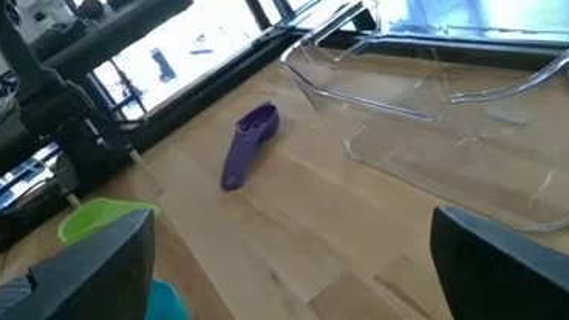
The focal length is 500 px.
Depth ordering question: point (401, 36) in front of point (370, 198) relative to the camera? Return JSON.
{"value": false}
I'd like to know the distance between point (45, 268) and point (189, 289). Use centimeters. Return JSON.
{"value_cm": 35.7}
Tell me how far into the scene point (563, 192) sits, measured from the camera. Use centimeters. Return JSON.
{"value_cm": 31.9}
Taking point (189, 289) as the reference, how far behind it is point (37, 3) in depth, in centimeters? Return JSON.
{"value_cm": 249.7}
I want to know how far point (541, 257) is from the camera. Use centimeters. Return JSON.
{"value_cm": 8.4}
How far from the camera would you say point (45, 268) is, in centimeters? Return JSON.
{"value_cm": 7.3}
